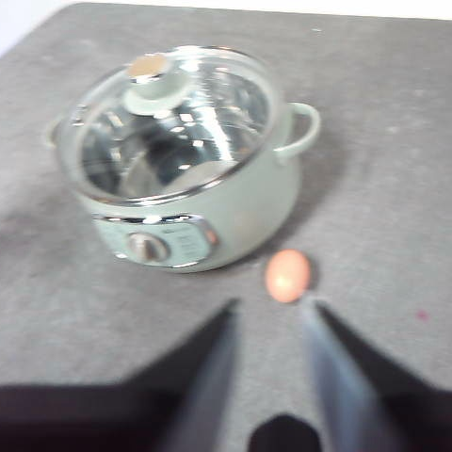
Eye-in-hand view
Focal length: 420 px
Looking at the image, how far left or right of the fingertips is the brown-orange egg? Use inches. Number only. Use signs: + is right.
+0.3
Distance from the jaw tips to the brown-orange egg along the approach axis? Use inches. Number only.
10.3
